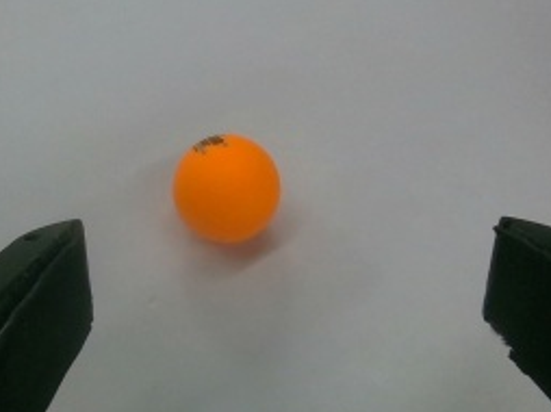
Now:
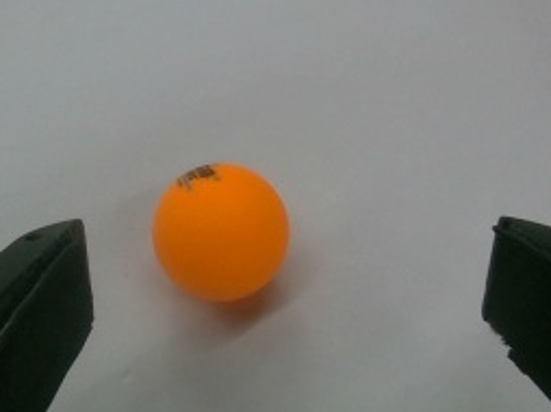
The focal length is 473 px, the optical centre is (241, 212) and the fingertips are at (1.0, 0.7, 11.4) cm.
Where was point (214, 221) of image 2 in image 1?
[223, 178]
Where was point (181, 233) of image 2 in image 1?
[195, 189]
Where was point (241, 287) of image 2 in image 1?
[241, 232]
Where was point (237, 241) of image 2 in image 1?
[241, 193]
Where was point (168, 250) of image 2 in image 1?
[184, 203]
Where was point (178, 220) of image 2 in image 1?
[193, 178]
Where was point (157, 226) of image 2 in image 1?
[176, 183]
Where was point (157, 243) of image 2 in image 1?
[176, 197]
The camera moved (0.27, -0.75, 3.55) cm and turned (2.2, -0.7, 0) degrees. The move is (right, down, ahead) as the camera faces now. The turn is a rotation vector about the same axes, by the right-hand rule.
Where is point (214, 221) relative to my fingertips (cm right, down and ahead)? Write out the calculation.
Match in image 1: (223, 178)
Lens distortion: small
Without the rotation = (223, 178) rotated by (-2.2, 0.7, 0) degrees = (229, 196)
Shift in y = 196 - 221 = -25 px
Pixels from centre = 196 - 212 = -16 px
Depth = (focal length * move down - pixels from centre * move ahead) / shift = (473 * (-0.75) - (-16) * 3.55) / (-25) = (-354.75 - (-56.8)) / (-25) = -297.95 / (-25) = 11.9 cm
Right of the camera = (x - centre x) * depth / focal length = (214 - 241) * 11.9 / 473 = -0.7 cm
Down from the camera = (y - centre y) * depth / focal length = (221 - 212) * 11.9 / 473 = 0.2 cm
Offset = (right, down, depth) - fingertips = (-0.7, 0.2, 11.9) - (1.0, 0.7, 11.4) = (-1.7, -0.5, 0.5) cm
Between the fingers? maybe
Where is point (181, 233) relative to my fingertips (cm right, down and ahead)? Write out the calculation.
Match in image 1: (195, 189)
Lens distortion: small
Without the rotation = (195, 189) rotated by (-2.2, 0.7, 0) degrees = (201, 207)
Shift in y = 207 - 233 = -26 px
Pixels from centre = 207 - 212 = -5 px
Depth = (focal length * move down - pixels from centre * move ahead) / shift = (473 * (-0.75) - (-5) * 3.55) / (-26) = (-354.75 - (-17.75)) / (-26) = -337 / (-26) = 13.0 cm
Right of the camera = (x - centre x) * depth / focal length = (181 - 241) * 13.0 / 473 = -1.6 cm
Down from the camera = (y - centre y) * depth / focal length = (233 - 212) * 13.0 / 473 = 0.6 cm
Offset = (right, down, depth) - fingertips = (-1.6, 0.6, 13.0) - (1.0, 0.7, 11.4) = (-2.6, -0.1, 1.6) cm
Between the fingers? no
